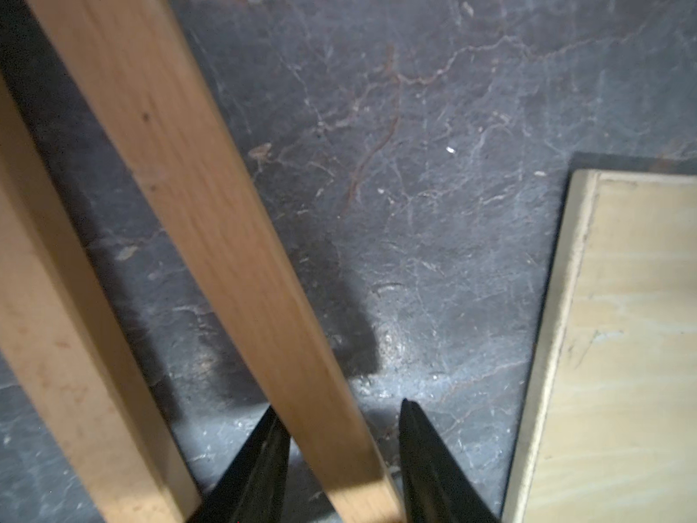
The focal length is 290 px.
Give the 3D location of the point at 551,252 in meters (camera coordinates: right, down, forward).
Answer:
(0.075, -0.003, 0.111)

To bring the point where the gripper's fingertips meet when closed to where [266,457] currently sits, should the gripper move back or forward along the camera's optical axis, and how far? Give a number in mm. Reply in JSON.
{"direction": "back", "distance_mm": 24}

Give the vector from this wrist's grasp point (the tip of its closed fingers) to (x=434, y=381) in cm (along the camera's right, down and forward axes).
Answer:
(3.6, -0.5, 1.9)

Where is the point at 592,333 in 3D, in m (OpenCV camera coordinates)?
(0.095, 0.026, 0.118)

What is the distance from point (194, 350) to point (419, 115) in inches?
3.82

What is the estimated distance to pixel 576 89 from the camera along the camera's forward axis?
0.096m

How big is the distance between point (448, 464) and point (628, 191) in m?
0.103

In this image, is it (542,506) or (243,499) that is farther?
(542,506)

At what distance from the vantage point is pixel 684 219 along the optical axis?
112mm

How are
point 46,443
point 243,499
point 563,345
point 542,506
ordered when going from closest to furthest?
1. point 243,499
2. point 46,443
3. point 563,345
4. point 542,506

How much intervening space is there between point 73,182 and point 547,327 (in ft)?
0.525

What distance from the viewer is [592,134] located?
102 mm

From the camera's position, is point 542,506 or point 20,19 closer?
point 20,19

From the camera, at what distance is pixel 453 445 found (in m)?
0.126

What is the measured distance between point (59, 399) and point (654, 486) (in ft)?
0.830

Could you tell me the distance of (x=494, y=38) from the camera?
0.086m

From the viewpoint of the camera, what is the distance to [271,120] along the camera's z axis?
79 millimetres

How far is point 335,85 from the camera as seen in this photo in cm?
8.0

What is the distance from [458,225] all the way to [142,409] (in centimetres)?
11.1

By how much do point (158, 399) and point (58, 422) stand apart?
0.077 feet

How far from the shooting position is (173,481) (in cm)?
9.0

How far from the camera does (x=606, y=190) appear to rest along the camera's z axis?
0.099 meters

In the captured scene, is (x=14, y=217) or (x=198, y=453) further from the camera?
(x=198, y=453)

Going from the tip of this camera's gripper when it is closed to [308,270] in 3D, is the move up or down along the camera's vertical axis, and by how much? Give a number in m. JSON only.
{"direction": "up", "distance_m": 0.045}

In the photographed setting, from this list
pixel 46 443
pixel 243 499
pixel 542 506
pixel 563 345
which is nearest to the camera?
pixel 243 499

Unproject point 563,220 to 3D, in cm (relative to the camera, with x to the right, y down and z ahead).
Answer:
(7.6, -1.4, 10.6)

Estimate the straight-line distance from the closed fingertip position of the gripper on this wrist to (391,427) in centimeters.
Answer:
3.0
